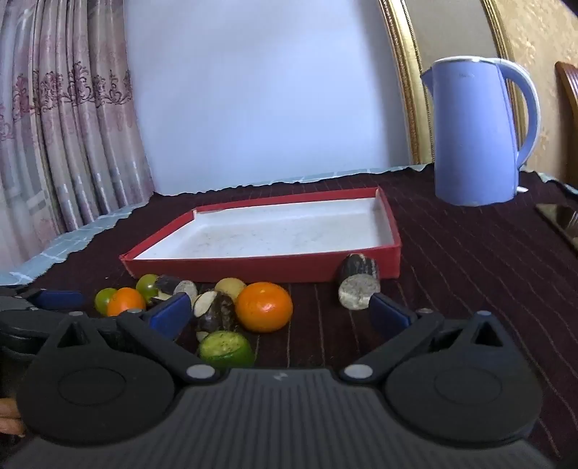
The distance from the camera to the spot at x=370, y=288 is 0.19 m.
Comparing how far the spot at x=167, y=66 and the spot at x=148, y=235 are from the camera, the farther is the spot at x=167, y=66.
The spot at x=313, y=195 appears at a camera distance of 0.40 m.
The photo places the spot at x=246, y=324 at a depth of 0.18 m.
The range from the camera to the spot at x=335, y=348 is 0.16 m.
The spot at x=167, y=66 lies at a distance from the spot at x=246, y=324 of about 1.26 m.
In camera coordinates, the spot at x=308, y=86 has a depth of 0.85 m.
A string stretched from the spot at x=313, y=195 to the spot at x=148, y=235 would measure 0.32 m.
